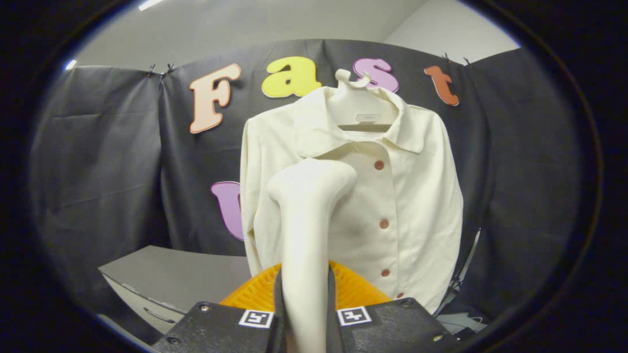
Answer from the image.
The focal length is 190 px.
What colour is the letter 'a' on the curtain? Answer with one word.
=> Yellow
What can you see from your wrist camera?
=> A cream button-up garment hangs in front of a black curtain decorated with colourful letters, while a pale object with a wide rounded top stands upright between the gripper's orange fingers.
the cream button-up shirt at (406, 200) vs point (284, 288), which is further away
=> The cream button-up shirt at (406, 200)
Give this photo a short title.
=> Garment hanging before a dark curtain
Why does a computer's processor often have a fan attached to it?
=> The fan carries heat away so the processor doesn't overheat.
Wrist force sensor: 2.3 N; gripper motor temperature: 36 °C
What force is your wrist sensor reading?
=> 2.3 N
